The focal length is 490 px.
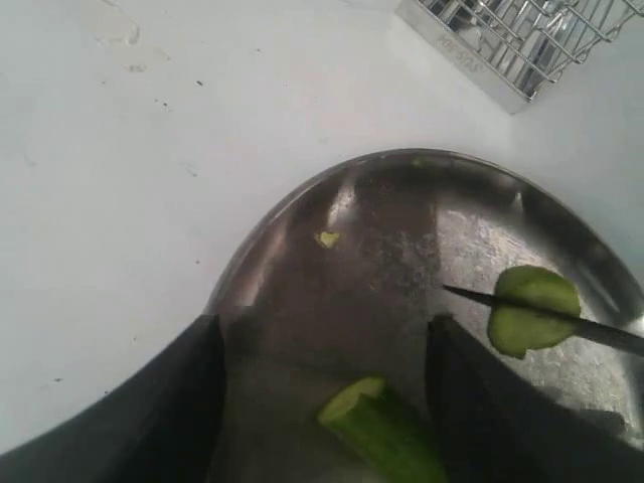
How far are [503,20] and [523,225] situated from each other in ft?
0.499

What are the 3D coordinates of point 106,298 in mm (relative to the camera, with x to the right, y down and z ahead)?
(-76, 28, 177)

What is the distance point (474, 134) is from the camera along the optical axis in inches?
11.30

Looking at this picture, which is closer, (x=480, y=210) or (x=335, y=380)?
(x=335, y=380)

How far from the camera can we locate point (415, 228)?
24.1cm

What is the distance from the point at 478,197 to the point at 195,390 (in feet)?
0.667

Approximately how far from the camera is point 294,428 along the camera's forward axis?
0.183 metres

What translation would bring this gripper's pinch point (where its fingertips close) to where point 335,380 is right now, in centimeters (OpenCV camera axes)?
(0.4, 3.2, 7.7)

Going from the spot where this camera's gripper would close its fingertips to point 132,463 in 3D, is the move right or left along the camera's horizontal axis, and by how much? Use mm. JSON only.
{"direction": "left", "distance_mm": 26}

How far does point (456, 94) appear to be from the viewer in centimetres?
29.5

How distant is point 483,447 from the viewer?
83 mm

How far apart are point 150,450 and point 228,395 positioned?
0.113 metres

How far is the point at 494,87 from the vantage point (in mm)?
299

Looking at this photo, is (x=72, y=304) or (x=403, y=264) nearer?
(x=72, y=304)

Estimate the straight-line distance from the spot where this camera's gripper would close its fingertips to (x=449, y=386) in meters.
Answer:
0.031

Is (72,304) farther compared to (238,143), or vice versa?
(238,143)

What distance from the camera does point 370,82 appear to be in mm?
271

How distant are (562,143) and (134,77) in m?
0.255

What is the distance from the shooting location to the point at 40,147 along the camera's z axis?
0.188 metres

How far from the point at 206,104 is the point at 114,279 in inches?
3.51

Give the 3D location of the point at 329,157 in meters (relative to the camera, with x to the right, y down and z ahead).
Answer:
(0.004, -0.030, 0.240)

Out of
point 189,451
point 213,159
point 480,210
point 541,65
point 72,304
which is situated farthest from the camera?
point 541,65

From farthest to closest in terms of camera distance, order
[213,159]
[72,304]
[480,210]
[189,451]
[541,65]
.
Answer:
[541,65] → [480,210] → [213,159] → [72,304] → [189,451]

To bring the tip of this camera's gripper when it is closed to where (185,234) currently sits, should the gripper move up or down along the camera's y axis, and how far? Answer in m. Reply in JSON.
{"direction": "up", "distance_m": 0.026}

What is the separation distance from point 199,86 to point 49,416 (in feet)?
0.473

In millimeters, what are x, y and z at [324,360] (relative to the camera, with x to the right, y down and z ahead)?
(1, 56, 198)

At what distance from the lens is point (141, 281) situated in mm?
184
